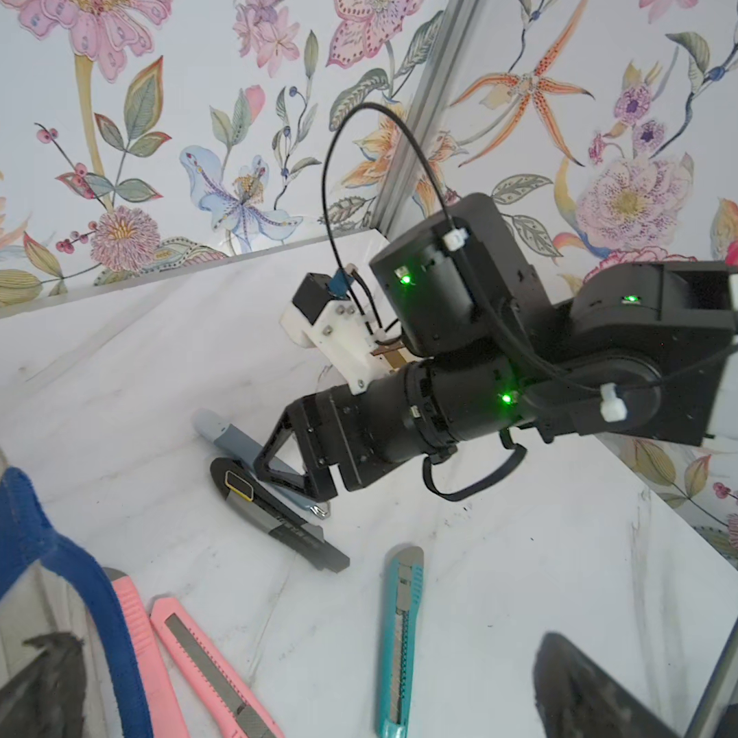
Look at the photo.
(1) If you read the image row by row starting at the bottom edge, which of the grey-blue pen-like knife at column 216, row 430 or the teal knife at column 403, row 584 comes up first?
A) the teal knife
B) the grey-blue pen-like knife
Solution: A) the teal knife
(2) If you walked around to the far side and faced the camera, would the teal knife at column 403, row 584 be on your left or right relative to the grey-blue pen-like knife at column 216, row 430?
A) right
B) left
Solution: B) left
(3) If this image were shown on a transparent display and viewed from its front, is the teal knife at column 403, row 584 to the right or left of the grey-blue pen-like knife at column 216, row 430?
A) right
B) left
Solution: A) right
